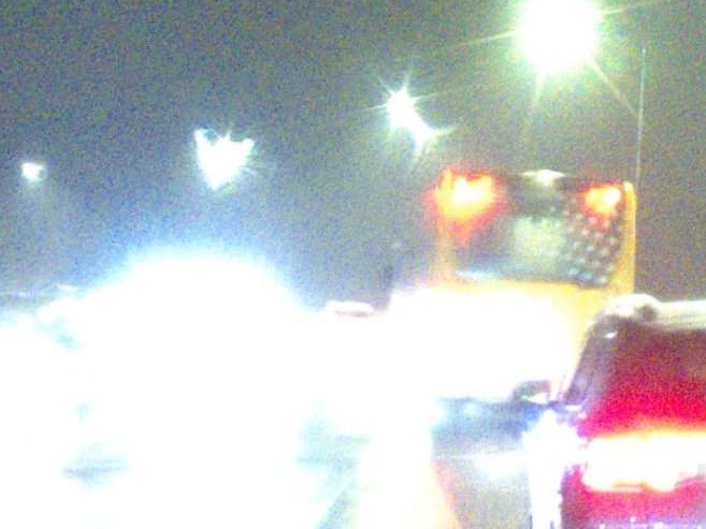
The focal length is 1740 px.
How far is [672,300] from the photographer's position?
591cm

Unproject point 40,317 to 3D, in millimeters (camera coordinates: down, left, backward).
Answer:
(588, 3537, -20768)

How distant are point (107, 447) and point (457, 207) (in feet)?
17.0

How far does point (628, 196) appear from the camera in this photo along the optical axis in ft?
68.8

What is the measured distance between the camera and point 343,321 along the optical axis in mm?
55174

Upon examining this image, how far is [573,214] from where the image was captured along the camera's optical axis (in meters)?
20.9

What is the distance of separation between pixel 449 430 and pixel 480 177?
2.94 meters

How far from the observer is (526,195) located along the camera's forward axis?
21005mm

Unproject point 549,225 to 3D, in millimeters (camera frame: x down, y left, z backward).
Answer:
(-448, -2360, -20926)

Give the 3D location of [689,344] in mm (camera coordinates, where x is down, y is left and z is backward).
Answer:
(260, -1133, -5790)

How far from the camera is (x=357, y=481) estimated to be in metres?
15.1

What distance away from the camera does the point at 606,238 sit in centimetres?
2103

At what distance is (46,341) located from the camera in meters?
19.0

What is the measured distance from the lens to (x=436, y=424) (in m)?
20.9

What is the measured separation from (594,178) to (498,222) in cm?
129
